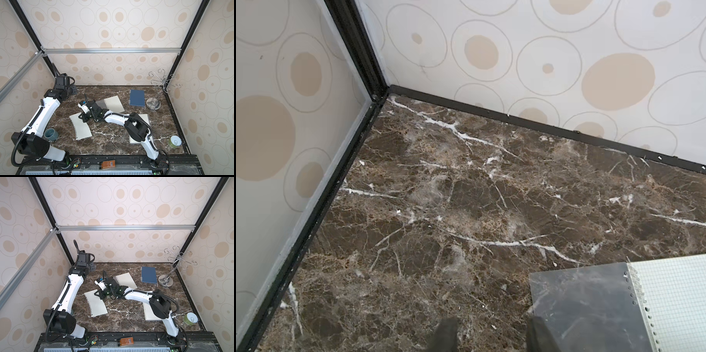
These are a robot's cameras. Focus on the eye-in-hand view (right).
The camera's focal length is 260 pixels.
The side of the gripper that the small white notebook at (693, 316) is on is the right.
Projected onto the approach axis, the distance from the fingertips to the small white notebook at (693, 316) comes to 19.0 cm.
